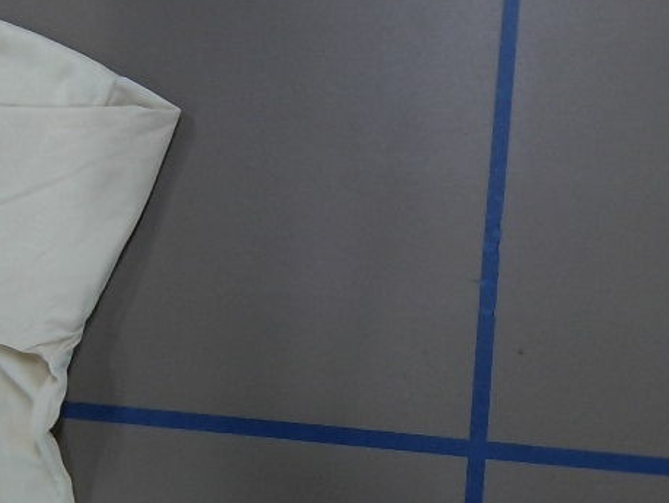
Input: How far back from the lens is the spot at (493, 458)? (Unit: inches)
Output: Approx. 15.0 in.
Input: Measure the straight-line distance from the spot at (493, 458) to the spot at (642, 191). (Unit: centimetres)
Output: Approx. 17.8 cm.
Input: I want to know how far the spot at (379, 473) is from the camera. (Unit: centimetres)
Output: Approx. 38.1 cm.
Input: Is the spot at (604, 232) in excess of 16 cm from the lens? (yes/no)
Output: Yes.
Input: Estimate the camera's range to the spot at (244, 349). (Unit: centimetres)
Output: Approx. 39.2 cm.
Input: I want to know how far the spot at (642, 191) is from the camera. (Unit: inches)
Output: Approx. 15.8 in.
